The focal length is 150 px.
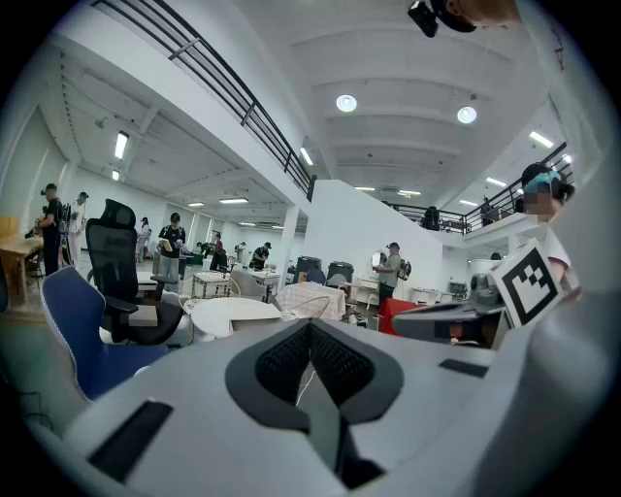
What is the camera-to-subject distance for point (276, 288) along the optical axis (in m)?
3.691

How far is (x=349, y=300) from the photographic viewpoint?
2.764m

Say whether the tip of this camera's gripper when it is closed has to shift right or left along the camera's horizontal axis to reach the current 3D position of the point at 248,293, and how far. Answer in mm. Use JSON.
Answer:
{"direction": "left", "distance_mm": 676}

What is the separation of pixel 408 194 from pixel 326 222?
608.5 centimetres

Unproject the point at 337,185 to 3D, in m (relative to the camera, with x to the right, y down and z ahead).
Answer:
(0.852, -1.988, 4.425)

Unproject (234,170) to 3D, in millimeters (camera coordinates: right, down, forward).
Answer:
(-1658, -1694, 2760)

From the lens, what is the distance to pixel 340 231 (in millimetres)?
4169

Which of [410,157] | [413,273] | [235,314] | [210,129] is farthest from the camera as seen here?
[410,157]

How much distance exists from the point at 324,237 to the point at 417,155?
203.79 inches

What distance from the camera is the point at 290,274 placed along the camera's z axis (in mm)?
5152

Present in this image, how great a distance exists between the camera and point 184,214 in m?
4.893

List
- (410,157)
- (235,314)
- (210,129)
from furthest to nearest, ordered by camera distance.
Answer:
(410,157)
(210,129)
(235,314)

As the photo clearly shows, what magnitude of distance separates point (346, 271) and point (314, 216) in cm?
207.6

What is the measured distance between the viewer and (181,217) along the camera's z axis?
4.788m

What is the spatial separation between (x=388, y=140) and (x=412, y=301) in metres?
5.497

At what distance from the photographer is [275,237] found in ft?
21.079

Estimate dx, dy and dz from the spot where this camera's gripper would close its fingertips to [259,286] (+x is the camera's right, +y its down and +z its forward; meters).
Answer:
(-0.565, 0.373, 1.414)

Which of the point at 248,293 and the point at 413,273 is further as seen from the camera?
the point at 413,273

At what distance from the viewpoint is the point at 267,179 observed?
256.0 cm

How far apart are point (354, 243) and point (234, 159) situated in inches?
134.78

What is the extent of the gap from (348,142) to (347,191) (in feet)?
8.506

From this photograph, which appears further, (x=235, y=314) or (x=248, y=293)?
(x=248, y=293)

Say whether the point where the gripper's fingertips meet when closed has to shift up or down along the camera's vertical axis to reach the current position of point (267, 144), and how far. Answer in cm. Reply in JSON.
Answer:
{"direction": "up", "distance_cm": 220.5}

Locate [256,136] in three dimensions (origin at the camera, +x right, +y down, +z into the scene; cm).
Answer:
(-103.2, -214.5, 231.4)

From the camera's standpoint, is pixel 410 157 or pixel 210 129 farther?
pixel 410 157

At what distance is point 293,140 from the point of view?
12.396 ft

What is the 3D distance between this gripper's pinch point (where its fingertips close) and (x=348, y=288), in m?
3.138
